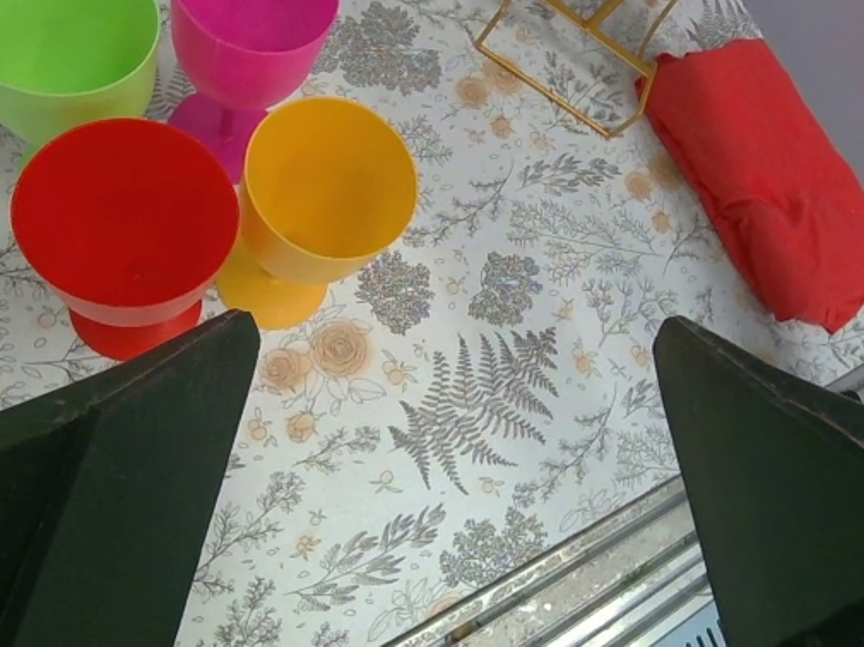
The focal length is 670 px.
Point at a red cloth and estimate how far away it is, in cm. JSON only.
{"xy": [799, 228], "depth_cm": 63.6}
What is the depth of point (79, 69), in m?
0.361
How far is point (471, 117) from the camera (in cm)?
56.3
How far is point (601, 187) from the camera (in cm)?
59.6
